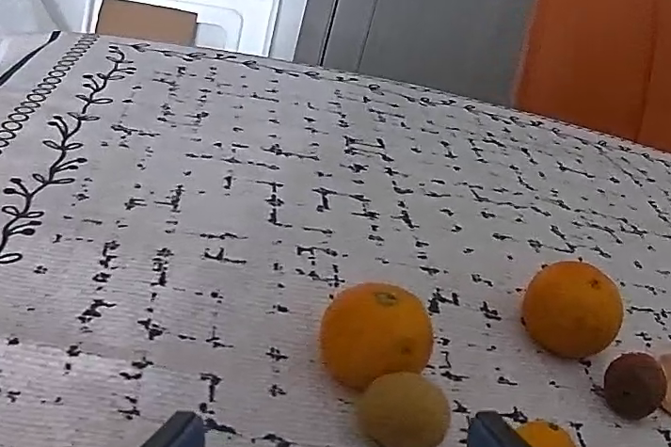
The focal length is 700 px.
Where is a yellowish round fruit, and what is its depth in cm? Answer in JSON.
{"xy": [401, 410], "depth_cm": 20.5}
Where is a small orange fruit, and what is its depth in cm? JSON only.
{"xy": [375, 329], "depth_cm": 22.2}
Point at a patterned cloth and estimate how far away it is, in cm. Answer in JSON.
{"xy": [129, 236], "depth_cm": 27.0}
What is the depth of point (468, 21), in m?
1.689
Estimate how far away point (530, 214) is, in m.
0.378
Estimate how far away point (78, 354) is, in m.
0.209
